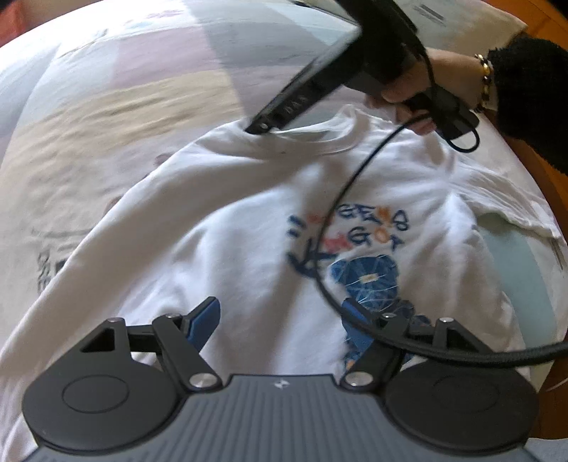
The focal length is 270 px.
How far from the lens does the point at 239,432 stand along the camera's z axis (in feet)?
0.140

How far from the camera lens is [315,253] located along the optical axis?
22.5cm

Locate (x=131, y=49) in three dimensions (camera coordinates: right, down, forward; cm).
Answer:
(-28.3, -36.0, 34.1)

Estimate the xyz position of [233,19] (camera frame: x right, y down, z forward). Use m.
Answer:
(-0.116, -0.527, 0.461)

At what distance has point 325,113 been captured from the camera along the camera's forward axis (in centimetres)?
32.6

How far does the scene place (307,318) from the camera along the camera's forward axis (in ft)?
0.653

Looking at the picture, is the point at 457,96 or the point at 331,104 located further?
the point at 331,104

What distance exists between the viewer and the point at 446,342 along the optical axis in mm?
76

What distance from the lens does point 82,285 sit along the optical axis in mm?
169

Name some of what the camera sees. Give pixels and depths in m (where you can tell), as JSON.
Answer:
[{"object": "pillow", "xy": [461, 17]}, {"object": "white T-shirt", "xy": [269, 213], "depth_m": 0.231}]

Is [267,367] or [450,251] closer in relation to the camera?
[267,367]

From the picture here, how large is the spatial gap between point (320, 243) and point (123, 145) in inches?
9.30

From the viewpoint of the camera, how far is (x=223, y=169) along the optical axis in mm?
231

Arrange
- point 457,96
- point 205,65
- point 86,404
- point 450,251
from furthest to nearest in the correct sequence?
point 205,65 → point 450,251 → point 457,96 → point 86,404

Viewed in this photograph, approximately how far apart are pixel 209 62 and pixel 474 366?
0.464 meters

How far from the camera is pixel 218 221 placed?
21.5 centimetres

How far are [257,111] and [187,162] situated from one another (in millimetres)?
134

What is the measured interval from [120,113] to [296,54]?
1.086ft
